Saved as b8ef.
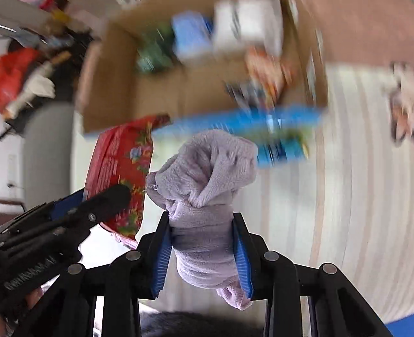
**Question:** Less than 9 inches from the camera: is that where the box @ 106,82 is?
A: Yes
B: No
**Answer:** B

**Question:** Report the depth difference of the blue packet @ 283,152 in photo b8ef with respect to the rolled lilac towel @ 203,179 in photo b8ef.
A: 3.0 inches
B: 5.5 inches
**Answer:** B

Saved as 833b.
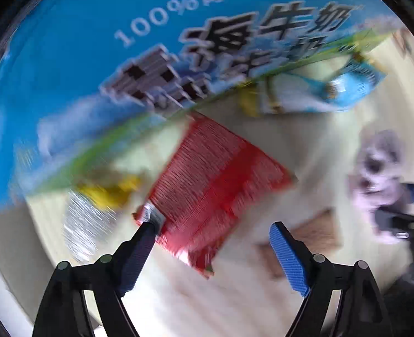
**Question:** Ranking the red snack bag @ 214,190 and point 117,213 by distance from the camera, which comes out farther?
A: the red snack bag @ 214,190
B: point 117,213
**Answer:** B

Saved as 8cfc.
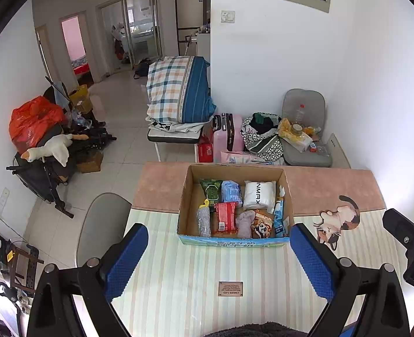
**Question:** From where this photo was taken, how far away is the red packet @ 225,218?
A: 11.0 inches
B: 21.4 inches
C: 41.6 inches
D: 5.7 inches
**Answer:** B

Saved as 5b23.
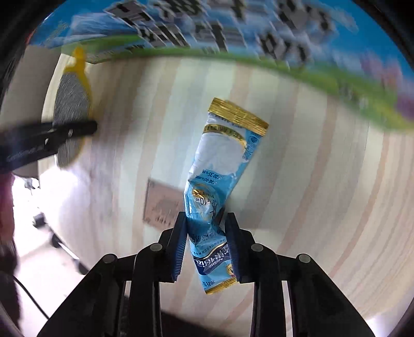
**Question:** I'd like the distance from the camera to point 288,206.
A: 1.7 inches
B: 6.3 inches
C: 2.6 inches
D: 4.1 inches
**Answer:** D

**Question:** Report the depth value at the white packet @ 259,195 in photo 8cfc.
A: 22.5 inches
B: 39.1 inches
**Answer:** A

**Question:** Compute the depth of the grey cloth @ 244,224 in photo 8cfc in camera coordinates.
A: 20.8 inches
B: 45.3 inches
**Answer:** A

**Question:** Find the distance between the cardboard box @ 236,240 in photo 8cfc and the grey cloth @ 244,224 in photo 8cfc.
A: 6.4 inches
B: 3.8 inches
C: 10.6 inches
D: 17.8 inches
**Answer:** B

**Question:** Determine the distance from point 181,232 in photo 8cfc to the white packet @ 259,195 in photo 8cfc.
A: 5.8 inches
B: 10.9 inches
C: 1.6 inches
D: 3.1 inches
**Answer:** B

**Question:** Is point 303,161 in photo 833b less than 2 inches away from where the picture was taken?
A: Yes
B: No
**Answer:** B

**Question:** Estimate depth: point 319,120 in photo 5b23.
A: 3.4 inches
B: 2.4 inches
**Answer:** A

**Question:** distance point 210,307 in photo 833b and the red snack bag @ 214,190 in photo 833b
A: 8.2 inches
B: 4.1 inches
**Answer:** B

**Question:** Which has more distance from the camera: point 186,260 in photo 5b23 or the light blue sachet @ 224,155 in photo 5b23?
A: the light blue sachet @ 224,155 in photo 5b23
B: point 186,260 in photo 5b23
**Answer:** B

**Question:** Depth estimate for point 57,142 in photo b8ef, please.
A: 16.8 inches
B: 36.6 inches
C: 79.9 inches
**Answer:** A

